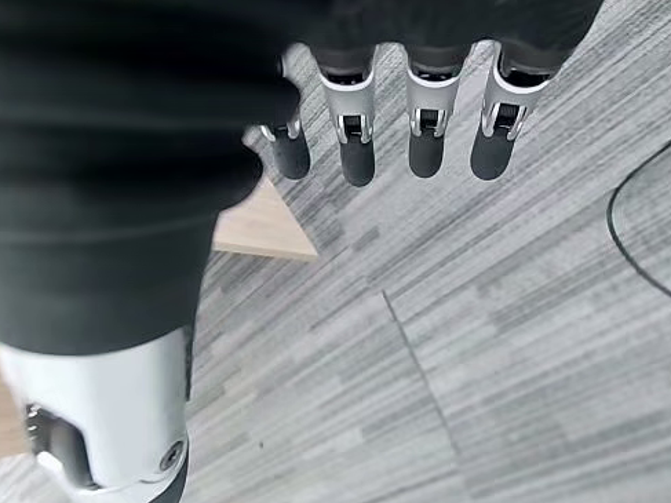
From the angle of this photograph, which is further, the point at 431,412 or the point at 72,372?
the point at 431,412

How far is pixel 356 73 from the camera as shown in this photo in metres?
0.116

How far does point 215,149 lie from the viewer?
0.065m

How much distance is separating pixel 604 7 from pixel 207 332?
1.001m

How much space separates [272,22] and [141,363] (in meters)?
0.051

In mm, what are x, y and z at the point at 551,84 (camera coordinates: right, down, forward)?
(297, -229, 615)

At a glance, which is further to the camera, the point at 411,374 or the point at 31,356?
the point at 411,374

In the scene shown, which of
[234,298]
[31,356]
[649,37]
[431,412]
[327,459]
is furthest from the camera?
[234,298]

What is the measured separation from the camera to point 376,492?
2.491 feet

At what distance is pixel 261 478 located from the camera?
951mm

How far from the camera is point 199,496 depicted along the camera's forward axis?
1.096 metres

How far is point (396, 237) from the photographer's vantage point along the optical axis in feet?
2.500

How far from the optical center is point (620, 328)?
54.8 centimetres

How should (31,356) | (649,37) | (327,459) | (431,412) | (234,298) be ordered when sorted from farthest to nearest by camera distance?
(234,298), (327,459), (431,412), (649,37), (31,356)

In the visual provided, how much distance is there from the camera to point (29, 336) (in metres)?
0.058

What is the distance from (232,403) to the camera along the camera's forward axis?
1028 mm

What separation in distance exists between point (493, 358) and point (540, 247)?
176 mm

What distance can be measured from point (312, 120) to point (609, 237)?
0.586m

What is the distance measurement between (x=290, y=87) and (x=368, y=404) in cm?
77.0

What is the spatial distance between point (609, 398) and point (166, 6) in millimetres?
661

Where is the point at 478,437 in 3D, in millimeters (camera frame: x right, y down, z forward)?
(217, 283, 653)

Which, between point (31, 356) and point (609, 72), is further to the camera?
point (609, 72)

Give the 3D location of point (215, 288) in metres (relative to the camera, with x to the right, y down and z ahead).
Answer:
(-0.301, 0.093, 1.096)
